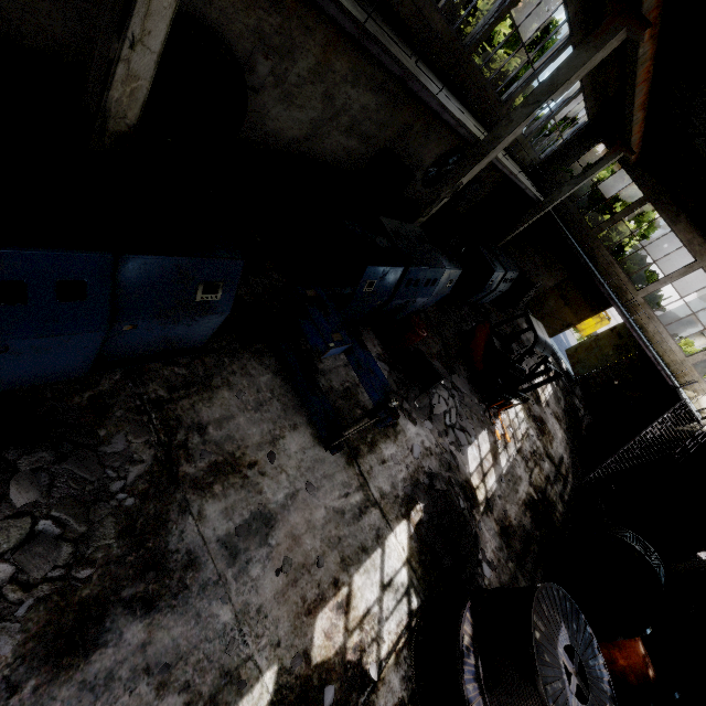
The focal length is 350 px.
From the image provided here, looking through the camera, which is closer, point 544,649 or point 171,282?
point 171,282

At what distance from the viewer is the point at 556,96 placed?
900 centimetres

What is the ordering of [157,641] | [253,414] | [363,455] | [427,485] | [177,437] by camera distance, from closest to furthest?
[157,641] → [177,437] → [253,414] → [363,455] → [427,485]

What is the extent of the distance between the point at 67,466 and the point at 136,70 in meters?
4.47

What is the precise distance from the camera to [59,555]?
10.6 feet

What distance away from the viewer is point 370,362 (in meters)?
5.51

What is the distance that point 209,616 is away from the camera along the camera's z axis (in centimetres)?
392

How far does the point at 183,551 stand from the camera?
4062mm

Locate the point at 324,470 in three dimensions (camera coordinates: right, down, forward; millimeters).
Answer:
(-472, 1971, 5922)

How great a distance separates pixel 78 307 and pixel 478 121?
599 inches

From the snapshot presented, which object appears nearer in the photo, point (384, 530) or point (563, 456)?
point (384, 530)

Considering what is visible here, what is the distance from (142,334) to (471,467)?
312 inches

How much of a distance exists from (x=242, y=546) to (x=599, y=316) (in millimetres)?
36354

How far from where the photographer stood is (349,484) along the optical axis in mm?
6113

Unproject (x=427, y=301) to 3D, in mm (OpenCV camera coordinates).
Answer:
(2258, -1555, 10703)

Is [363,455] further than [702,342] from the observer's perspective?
No

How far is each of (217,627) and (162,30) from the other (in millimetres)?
6641

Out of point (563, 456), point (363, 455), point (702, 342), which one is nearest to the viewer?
point (363, 455)

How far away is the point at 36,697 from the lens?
290 centimetres

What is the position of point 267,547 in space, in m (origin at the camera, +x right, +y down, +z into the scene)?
(-1.14, 2.59, 4.70)

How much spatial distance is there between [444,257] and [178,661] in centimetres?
978

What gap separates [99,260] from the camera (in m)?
3.21

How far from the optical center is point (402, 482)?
7016 millimetres
